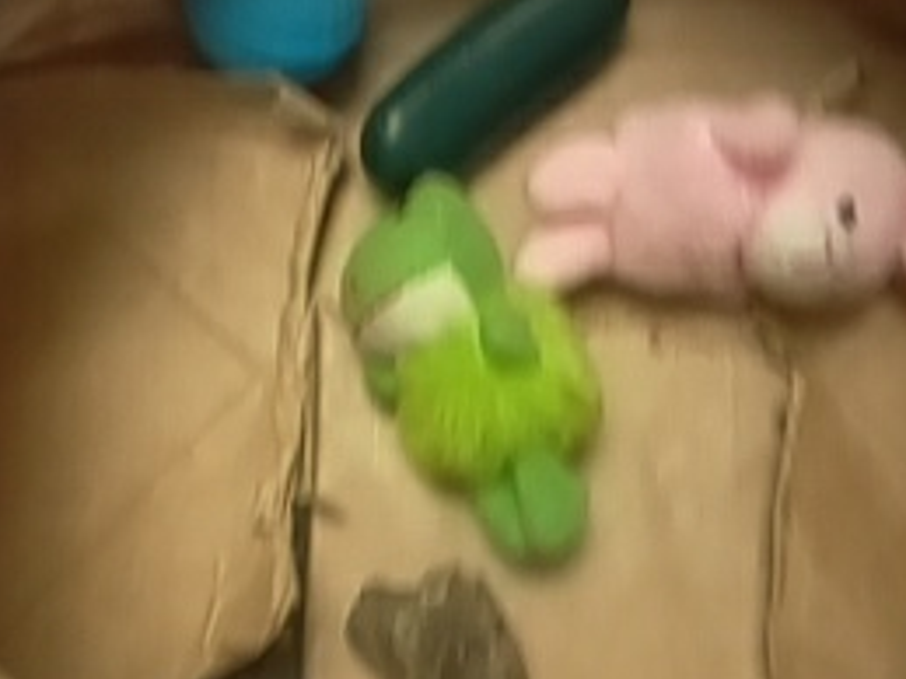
If the picture were mirrored top-to-bottom, would the rock then sit nearer the bottom edge than the green plush?
Answer: No.
If you spun the picture half a turn, which of the rock or the green plush would sit higher in the frame?
Answer: The rock.
